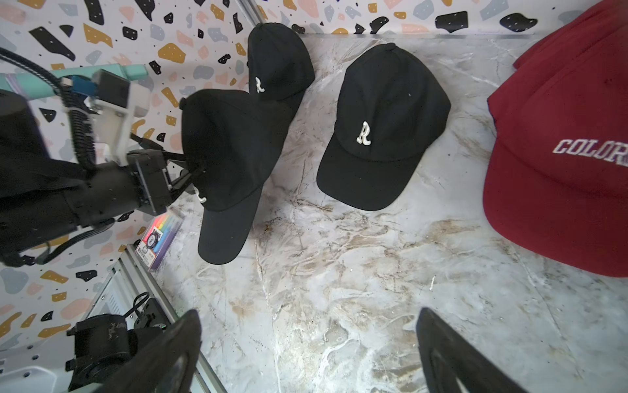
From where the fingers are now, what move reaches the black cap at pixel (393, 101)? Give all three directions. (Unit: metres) Right: 0.134 m, up: 0.056 m, forward: 0.321 m
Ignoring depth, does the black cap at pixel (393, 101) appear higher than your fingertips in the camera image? Yes
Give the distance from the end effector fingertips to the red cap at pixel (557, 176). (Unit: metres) Roughly 0.322 m
